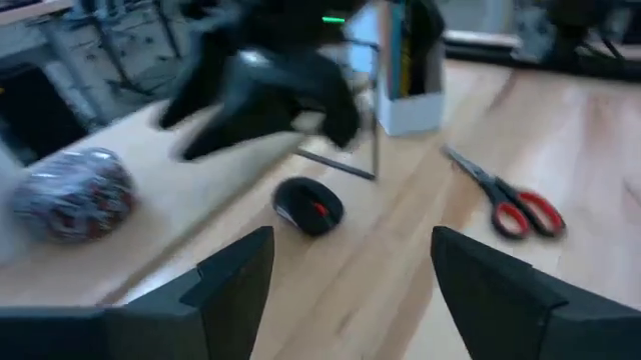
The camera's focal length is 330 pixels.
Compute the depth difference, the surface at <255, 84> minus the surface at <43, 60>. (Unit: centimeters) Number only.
-182.2

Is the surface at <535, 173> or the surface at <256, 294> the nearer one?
surface at <256, 294>

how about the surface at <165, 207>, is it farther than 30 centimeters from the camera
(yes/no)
No

